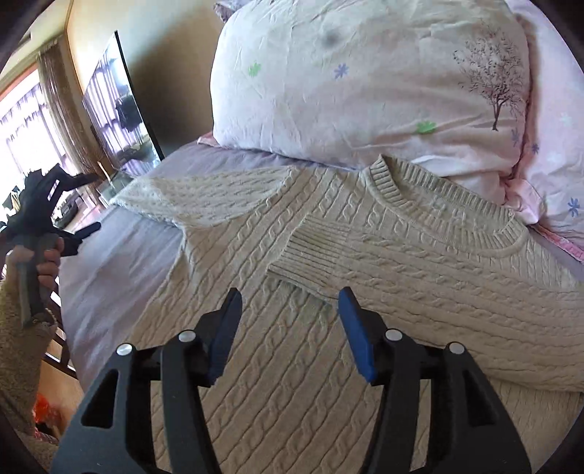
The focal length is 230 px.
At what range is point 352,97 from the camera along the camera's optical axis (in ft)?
0.70

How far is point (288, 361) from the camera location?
0.14 metres

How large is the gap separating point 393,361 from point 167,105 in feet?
3.05

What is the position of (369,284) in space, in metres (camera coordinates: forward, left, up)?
(0.171, -0.063, -0.038)

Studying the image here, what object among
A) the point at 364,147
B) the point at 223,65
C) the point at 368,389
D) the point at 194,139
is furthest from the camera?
the point at 194,139

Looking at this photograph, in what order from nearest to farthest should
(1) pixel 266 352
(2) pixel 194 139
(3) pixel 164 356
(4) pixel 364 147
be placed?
1. (3) pixel 164 356
2. (1) pixel 266 352
3. (4) pixel 364 147
4. (2) pixel 194 139

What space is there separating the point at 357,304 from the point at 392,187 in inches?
7.47

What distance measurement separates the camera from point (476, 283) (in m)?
0.15

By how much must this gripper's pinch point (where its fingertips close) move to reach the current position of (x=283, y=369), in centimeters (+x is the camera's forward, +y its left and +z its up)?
(0.7, 0.6, -5.5)

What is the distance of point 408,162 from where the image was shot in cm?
22.7

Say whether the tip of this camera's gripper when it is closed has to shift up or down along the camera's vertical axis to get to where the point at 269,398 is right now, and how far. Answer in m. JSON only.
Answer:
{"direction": "down", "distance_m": 0.072}

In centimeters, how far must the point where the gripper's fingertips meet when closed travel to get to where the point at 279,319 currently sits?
4.4

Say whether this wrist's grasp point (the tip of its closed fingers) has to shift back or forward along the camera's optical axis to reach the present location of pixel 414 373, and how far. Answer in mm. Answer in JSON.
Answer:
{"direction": "back", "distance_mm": 75}

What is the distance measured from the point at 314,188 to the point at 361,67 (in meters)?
0.16

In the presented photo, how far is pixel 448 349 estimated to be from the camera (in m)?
0.06

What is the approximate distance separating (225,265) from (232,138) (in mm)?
268

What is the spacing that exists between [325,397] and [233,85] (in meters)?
0.41

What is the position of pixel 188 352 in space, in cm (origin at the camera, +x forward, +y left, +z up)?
(6.6, 3.6, -4.1)

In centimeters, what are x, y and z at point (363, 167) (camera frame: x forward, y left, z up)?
(26.8, -9.3, 9.1)

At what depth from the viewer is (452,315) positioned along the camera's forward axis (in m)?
0.14

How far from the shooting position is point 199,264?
206mm

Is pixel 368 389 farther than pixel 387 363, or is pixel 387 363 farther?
pixel 368 389

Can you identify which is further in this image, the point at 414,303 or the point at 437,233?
the point at 437,233

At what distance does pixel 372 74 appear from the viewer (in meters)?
0.19

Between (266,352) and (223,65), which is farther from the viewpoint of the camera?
(223,65)

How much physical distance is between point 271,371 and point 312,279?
0.08 m

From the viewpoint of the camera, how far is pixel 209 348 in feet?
0.23
